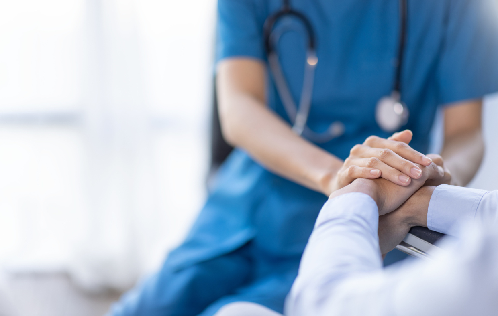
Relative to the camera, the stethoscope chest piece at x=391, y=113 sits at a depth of 87 cm.
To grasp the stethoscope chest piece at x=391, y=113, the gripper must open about 5 cm.
